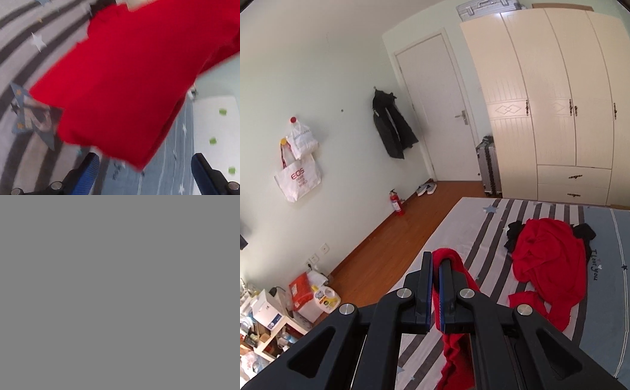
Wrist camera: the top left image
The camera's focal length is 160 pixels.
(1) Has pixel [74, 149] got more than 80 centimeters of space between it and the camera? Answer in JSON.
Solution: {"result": false}
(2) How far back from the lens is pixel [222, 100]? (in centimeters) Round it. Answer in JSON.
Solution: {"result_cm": 147}
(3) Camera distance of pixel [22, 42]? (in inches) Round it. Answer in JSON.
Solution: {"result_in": 16}
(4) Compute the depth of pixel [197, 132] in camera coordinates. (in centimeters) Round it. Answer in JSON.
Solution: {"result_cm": 141}
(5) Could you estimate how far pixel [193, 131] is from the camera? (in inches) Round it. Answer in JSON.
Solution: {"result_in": 55}
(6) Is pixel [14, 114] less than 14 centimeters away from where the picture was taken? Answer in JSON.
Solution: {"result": false}
